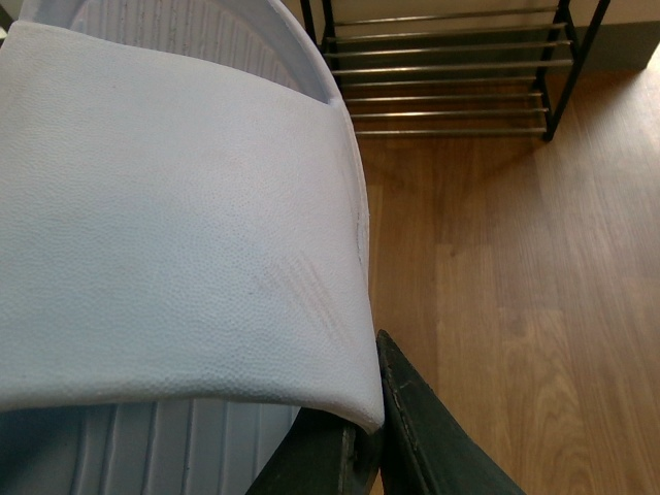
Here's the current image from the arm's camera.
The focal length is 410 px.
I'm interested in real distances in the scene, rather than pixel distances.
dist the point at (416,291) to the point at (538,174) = 12.1 inches.
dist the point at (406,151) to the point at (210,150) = 28.3 inches.
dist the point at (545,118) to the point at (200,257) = 33.4 inches.
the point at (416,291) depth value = 23.9 inches.
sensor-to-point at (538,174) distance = 27.2 inches.
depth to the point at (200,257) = 2.4 inches.
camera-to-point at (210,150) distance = 2.8 inches.
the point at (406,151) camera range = 29.6 inches.
